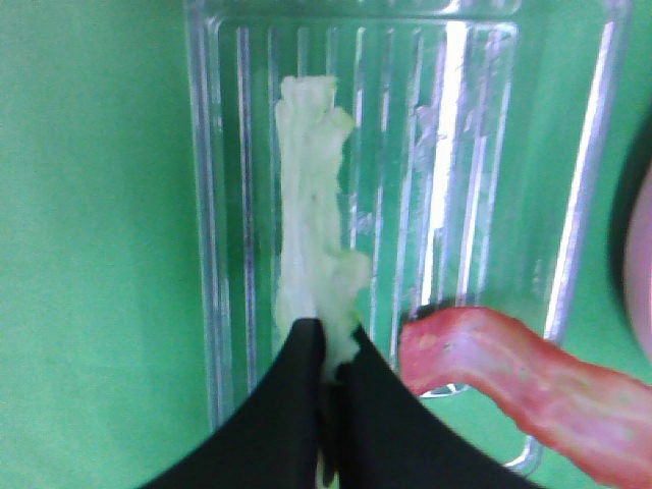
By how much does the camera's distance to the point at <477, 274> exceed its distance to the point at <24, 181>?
5.6 cm.

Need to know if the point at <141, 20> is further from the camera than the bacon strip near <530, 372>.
No.

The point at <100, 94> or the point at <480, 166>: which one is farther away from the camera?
The point at <480, 166>.

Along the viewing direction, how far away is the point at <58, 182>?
18.3 cm.

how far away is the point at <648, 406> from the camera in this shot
16.7 cm.

